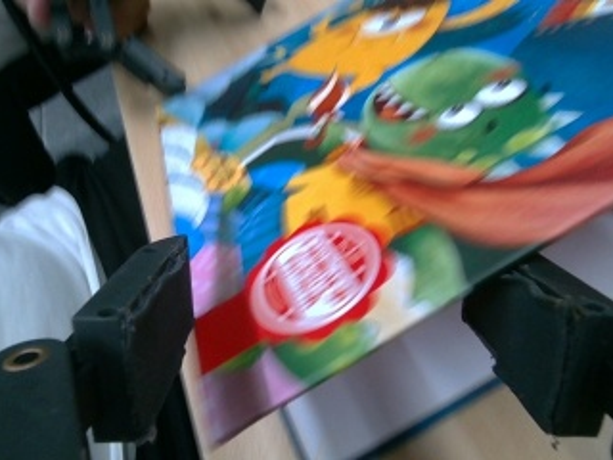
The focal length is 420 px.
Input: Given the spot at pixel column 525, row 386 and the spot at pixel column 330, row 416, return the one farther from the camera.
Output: The spot at pixel column 330, row 416 is farther.
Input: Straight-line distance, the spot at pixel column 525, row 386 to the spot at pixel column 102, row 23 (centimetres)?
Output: Roughly 27.5 cm.
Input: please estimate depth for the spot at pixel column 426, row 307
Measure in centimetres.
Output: The camera is 8.2 cm from the spot at pixel column 426, row 307.
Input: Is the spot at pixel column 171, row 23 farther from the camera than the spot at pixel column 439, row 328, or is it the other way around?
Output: The more distant is the spot at pixel column 171, row 23.
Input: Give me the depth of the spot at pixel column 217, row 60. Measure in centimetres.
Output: 27.0 cm or so.
